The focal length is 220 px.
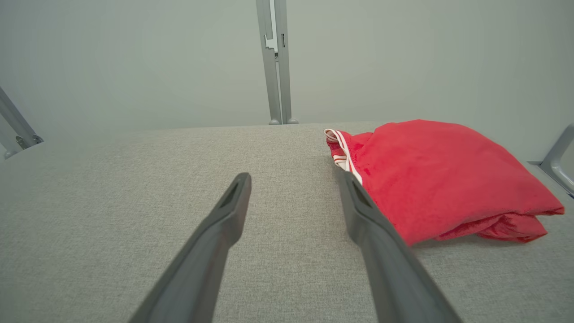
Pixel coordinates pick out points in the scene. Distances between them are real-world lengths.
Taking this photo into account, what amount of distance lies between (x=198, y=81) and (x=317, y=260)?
2.232 feet

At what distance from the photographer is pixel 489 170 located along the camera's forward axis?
0.757 ft

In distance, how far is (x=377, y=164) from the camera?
0.820 ft

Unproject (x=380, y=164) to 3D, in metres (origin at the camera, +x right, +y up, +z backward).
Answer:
(0.107, -0.006, -0.248)

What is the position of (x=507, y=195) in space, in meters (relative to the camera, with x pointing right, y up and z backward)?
(0.216, -0.035, -0.207)

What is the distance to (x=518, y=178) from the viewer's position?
0.221 meters

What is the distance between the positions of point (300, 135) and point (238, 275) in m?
0.277

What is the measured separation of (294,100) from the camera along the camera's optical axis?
0.738m

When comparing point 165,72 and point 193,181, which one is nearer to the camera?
point 193,181

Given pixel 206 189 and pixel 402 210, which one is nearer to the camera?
pixel 402 210

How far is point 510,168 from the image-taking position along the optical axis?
234 millimetres

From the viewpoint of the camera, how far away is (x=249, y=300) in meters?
0.198

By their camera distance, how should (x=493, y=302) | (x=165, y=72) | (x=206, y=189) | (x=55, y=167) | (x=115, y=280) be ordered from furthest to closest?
(x=165, y=72) > (x=55, y=167) > (x=206, y=189) > (x=115, y=280) > (x=493, y=302)

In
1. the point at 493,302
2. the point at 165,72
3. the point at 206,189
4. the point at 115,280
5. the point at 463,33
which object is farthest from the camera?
the point at 165,72

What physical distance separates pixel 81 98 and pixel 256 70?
64.1cm

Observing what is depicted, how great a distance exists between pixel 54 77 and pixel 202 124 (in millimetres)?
520

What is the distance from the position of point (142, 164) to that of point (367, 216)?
0.399m

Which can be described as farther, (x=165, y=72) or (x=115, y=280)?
(x=165, y=72)

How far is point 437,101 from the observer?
707 millimetres

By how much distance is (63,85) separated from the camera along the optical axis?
733mm

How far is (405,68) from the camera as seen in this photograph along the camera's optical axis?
65.6cm

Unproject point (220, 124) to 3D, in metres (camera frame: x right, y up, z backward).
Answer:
(-0.233, 0.126, -0.796)

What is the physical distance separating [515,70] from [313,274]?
0.870 m
